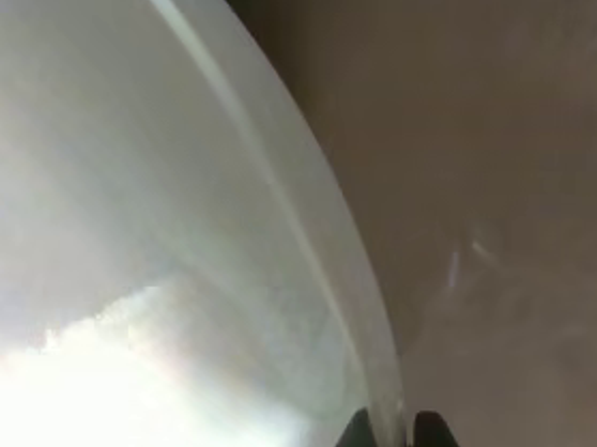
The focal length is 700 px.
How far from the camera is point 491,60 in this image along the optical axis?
127 millimetres

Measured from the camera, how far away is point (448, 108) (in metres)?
0.133

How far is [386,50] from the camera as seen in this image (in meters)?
0.133

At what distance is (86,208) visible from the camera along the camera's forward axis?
0.348 ft

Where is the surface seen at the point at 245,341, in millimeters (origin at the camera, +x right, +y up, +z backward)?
(-7, -17, -106)

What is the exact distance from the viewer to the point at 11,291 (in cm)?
12.2

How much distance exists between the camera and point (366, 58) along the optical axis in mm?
135

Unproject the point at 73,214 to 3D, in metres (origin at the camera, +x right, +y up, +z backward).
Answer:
(-0.032, 0.001, -0.107)

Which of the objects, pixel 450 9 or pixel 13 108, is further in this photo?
pixel 450 9

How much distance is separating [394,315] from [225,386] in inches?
1.99

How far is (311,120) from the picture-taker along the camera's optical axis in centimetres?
14.2

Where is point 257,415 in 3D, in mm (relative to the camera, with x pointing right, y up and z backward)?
(-6, -29, -110)

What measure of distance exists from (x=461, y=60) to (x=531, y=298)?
0.052 metres

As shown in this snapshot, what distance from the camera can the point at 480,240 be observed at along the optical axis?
140 millimetres

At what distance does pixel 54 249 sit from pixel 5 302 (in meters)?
0.019

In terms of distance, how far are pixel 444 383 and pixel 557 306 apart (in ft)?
0.101

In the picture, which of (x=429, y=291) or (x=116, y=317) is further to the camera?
(x=429, y=291)

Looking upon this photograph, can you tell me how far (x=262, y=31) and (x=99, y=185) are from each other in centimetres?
5.2

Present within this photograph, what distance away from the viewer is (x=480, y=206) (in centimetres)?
13.7
